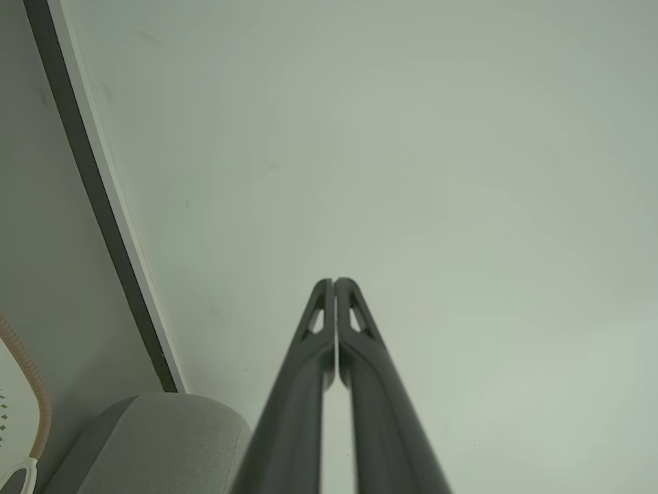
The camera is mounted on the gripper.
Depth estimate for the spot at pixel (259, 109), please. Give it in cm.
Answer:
The camera is 58.2cm from the spot at pixel (259, 109).
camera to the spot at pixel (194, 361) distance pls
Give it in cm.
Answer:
Roughly 88.8cm from the viewpoint.
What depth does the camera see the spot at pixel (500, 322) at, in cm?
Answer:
78.3cm.
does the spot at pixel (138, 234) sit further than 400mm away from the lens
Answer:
Yes.
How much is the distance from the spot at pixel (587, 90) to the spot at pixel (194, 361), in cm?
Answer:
About 102.8cm apart.
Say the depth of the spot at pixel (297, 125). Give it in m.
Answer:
The spot at pixel (297, 125) sits about 0.592m away.
